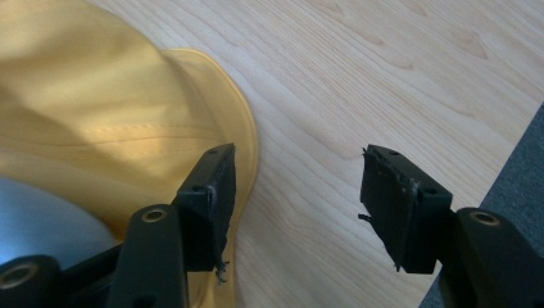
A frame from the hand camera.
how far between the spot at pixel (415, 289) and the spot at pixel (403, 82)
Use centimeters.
16.2cm
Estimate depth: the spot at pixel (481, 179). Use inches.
8.7in
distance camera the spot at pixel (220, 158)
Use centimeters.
9.4cm
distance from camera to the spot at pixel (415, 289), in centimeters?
19.3cm
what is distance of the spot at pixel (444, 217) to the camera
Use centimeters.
7.2cm
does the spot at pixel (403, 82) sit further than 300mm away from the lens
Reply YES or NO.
NO
